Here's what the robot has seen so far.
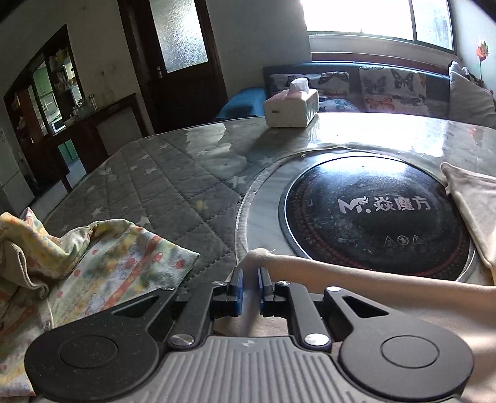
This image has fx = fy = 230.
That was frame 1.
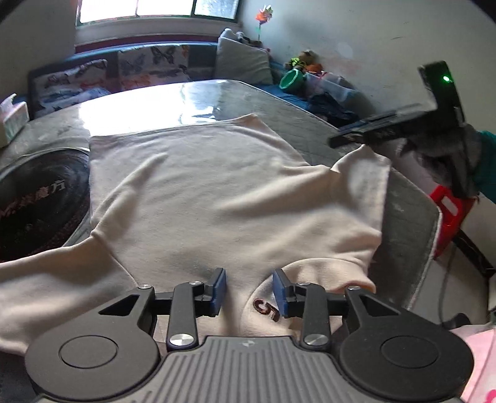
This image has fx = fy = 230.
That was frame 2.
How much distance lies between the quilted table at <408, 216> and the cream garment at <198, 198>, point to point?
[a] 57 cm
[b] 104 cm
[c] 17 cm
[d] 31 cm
[d]
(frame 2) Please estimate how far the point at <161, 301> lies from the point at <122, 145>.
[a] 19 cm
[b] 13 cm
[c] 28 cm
[c]
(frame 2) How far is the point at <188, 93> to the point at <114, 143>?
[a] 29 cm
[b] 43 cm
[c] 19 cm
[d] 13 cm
[a]
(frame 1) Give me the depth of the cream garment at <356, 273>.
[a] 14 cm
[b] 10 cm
[a]
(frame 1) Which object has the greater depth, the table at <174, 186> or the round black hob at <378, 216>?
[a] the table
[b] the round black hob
[a]
